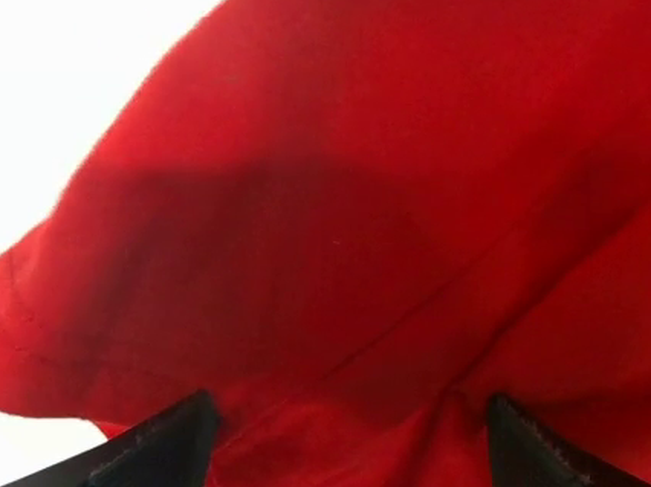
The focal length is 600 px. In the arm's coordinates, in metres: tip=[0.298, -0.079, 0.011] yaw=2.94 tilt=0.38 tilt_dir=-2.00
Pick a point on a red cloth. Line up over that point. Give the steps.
Red cloth: at (405, 191)
Going straight down, the gripper lands at: (345, 400)
Gap right in the image ≈ 0.012 m
Gap up in the image ≈ 0.055 m
Image right, in the arm's axes = (cos(yaw), sin(yaw)) = (cos(2.94), sin(2.94)) = (-0.980, 0.200)
Image up, in the arm's axes = (-sin(yaw), cos(yaw)) = (-0.200, -0.980)
Move = gap right × image right + gap up × image up = 0.012 × (-0.980, 0.200) + 0.055 × (-0.200, -0.980) = (-0.023, -0.051) m
Goal = tip + move = (0.298, -0.079) + (-0.023, -0.051) = (0.275, -0.130) m
Length of the move = √((-0.023)² + (-0.051)²) = 0.056 m
Lined up already (within 0.02 m)? 0.056 ≥ 0.02, so no
